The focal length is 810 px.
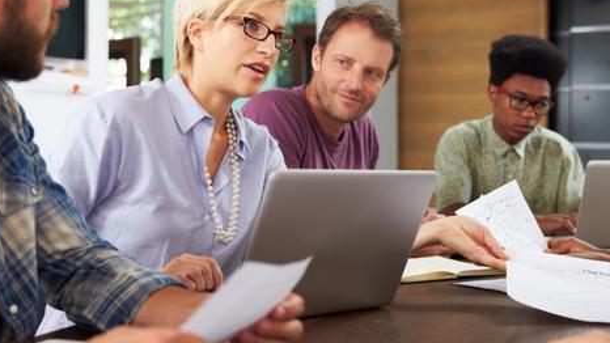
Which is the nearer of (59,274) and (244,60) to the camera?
(59,274)

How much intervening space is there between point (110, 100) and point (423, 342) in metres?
0.87

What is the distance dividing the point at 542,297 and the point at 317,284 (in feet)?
1.20

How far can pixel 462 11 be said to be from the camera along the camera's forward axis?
5.29 metres

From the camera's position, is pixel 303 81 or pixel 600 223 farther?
pixel 303 81

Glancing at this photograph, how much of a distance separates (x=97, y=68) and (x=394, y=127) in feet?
8.10

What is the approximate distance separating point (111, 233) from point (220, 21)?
509 millimetres

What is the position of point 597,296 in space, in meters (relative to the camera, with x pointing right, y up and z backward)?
(0.46, -0.20, -1.29)

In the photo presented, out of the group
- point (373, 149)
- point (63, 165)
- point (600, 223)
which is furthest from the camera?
point (373, 149)

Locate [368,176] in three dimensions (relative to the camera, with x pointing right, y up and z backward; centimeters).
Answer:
(9, -1, -115)

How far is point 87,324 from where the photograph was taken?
1130 mm

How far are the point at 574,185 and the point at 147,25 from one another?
20.0 ft

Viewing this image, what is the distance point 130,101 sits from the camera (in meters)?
1.64

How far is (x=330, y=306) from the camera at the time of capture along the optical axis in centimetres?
126

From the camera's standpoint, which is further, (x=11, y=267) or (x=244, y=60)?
(x=244, y=60)

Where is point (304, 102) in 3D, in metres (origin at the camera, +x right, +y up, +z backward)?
(0.00, 0.21, -2.53)

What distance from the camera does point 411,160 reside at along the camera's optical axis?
543cm

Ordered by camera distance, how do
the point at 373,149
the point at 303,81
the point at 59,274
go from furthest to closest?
the point at 303,81
the point at 373,149
the point at 59,274

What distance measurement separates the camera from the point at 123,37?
8.53 metres

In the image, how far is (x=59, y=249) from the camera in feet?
3.82

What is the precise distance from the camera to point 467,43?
5.27 meters

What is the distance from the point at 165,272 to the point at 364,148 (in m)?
1.64

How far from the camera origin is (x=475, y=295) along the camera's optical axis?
4.80 ft
